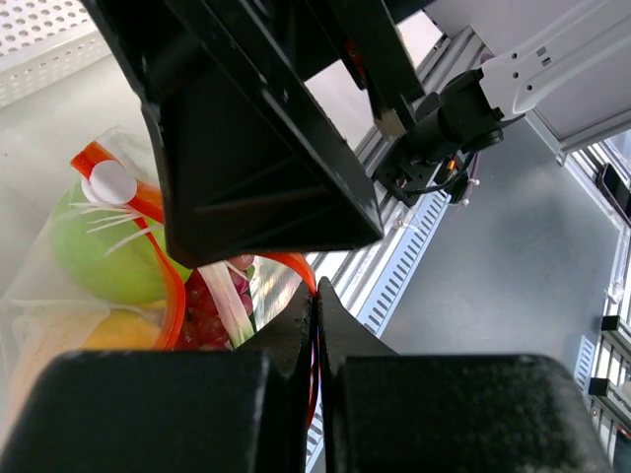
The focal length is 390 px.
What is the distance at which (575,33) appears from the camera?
0.341 metres

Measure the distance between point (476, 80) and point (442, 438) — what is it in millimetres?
465

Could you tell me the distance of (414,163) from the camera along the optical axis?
1.716 feet

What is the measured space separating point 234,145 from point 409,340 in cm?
42.2

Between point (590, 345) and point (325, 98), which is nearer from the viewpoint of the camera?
point (325, 98)

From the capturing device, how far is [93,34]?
12.70 inches

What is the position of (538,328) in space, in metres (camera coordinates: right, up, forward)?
(0.340, -0.138, 0.591)

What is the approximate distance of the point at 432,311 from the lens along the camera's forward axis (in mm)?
497

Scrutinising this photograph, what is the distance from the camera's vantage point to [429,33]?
0.647 meters

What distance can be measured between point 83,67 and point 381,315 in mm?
402

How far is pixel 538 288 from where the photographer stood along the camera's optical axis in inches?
24.14

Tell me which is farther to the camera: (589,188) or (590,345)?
(589,188)

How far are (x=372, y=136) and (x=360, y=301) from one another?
0.225 metres

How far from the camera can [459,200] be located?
1.867ft

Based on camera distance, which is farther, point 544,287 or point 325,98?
point 544,287

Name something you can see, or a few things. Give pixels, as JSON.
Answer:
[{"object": "zipper", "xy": [170, 290]}]

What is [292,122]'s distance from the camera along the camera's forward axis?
0.085 metres

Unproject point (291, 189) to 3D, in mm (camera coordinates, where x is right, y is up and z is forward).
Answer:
(-7, 14, 104)
